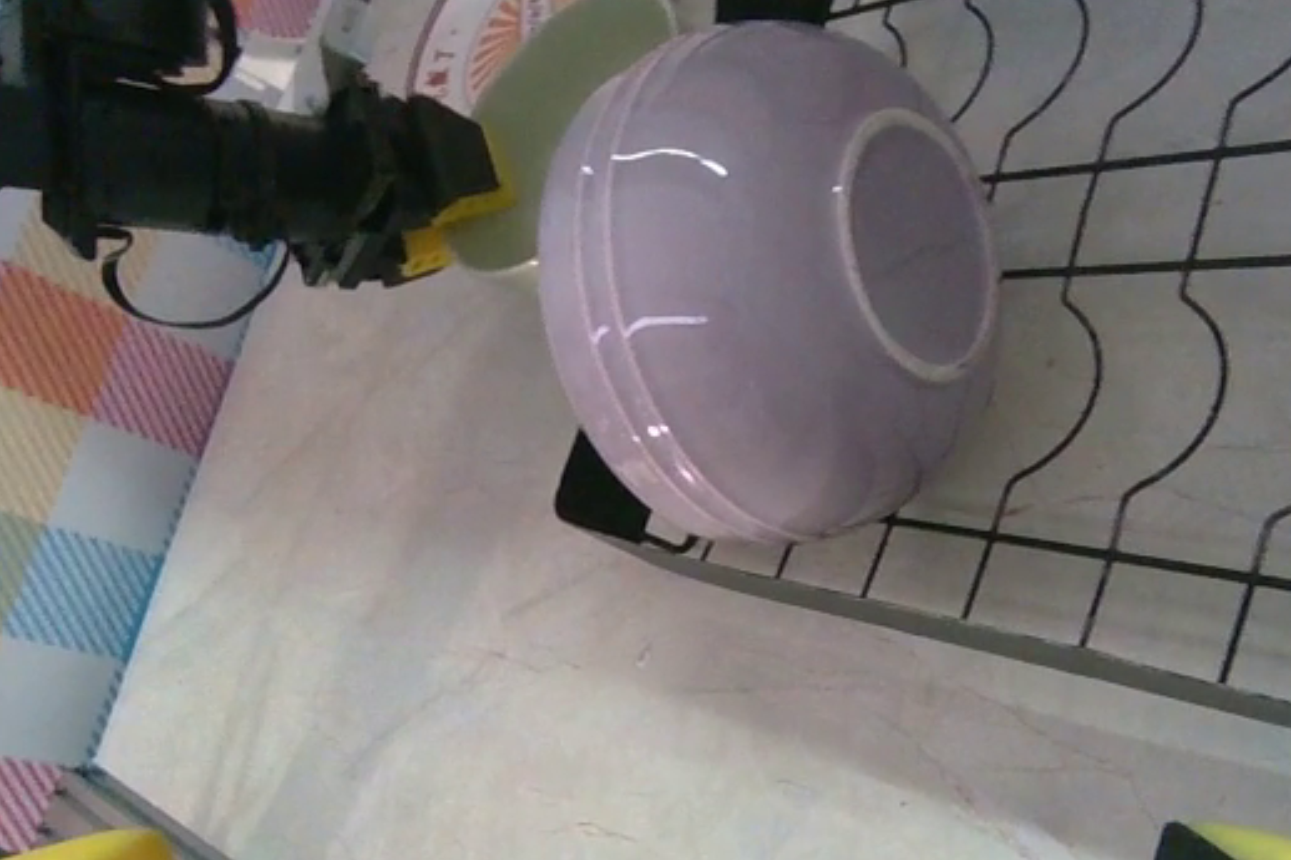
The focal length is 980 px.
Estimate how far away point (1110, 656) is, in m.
0.29
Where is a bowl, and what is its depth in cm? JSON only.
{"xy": [768, 287], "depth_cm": 23.3}
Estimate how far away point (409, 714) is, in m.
0.50
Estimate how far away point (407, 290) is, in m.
0.64
